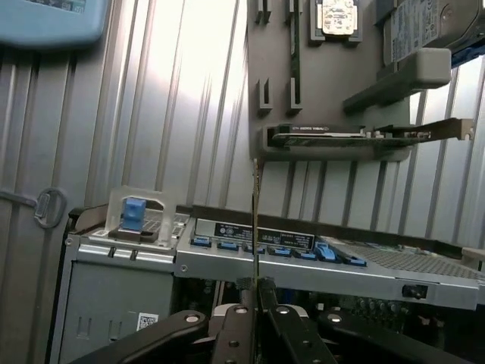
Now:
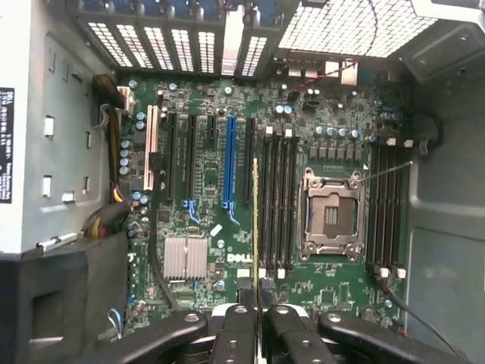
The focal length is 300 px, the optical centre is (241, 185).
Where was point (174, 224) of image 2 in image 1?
out of view
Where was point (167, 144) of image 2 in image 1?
hidden
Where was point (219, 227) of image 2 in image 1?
out of view
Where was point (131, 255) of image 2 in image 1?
out of view
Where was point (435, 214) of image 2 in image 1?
out of view
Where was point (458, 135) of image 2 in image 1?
out of view
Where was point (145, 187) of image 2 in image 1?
hidden
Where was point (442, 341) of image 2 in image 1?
out of view
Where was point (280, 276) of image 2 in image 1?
out of view
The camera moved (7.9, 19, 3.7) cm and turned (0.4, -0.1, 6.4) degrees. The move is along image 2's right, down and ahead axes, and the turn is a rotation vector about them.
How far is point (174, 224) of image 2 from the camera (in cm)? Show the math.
Match in image 1: out of view, so can't triangulate
Depth ≈ 31.9 cm
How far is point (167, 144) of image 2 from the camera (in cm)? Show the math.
Match in image 1: hidden, so can't triangulate
Depth ≈ 30.9 cm
